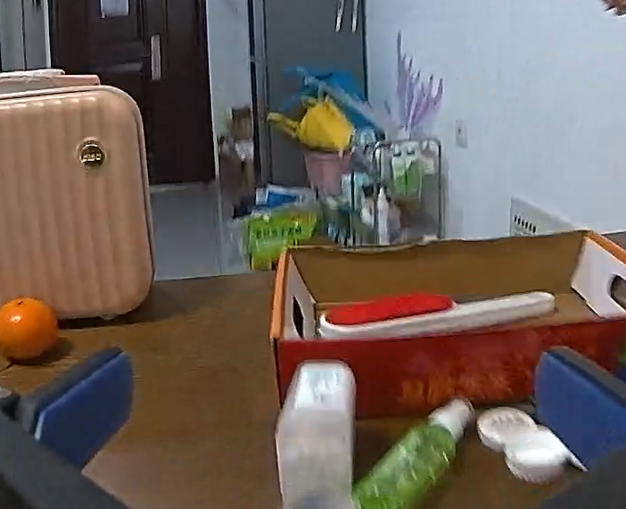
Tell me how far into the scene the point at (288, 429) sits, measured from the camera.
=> The depth is 38 cm.
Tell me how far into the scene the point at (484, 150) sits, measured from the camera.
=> The depth is 196 cm.
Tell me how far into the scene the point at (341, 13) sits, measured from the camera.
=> The depth is 313 cm.
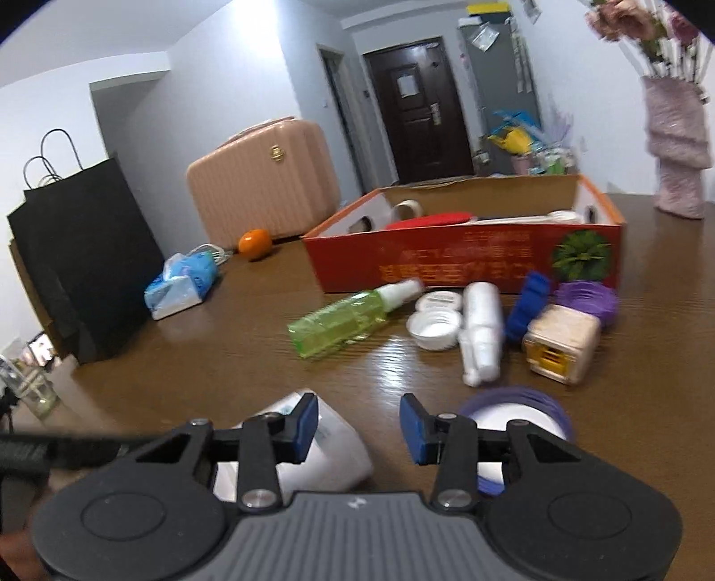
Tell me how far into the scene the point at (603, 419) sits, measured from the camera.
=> The depth is 16 cm.
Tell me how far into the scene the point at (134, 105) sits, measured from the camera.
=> The depth is 267 cm.
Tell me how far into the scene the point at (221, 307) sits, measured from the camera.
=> The depth is 46 cm.
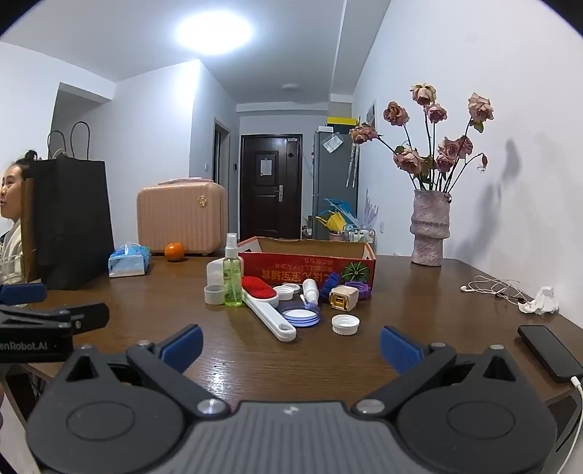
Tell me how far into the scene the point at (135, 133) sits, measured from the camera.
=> The depth is 272 cm.
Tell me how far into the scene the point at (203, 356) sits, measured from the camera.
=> The depth is 32 cm.
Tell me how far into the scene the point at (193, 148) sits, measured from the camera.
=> The depth is 289 cm.
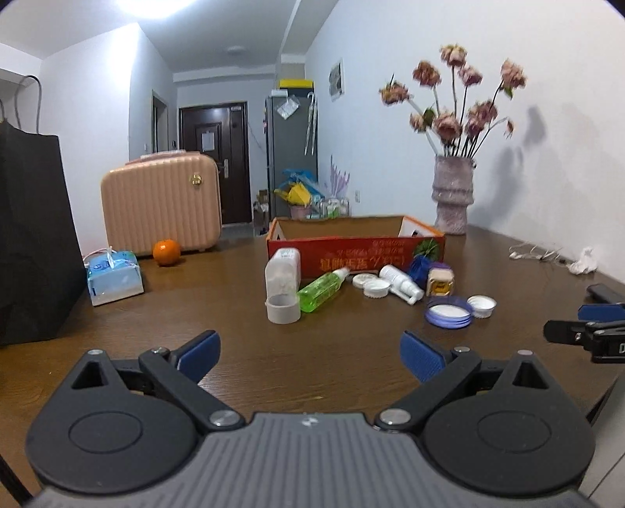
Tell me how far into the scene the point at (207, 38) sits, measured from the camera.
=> The depth is 269 cm.
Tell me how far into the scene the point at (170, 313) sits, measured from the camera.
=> The depth is 39 cm.
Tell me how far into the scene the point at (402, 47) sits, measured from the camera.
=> The depth is 120 cm.
